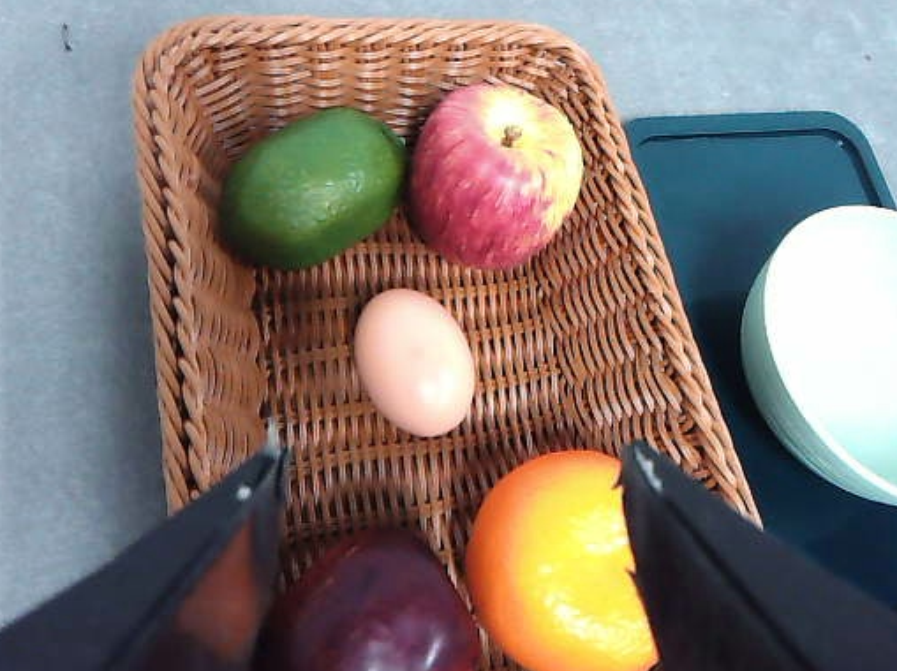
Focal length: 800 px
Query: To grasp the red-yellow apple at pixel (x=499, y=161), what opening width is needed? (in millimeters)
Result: 67mm.
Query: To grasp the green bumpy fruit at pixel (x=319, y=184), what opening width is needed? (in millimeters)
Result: 51mm.
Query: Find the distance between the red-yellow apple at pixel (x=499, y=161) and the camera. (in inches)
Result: 12.1in.
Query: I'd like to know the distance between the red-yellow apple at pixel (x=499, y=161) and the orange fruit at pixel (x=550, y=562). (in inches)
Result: 5.7in.
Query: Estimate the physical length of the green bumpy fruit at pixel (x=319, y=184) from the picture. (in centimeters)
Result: 8.0cm.
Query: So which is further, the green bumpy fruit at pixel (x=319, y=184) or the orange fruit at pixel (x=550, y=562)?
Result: The green bumpy fruit.
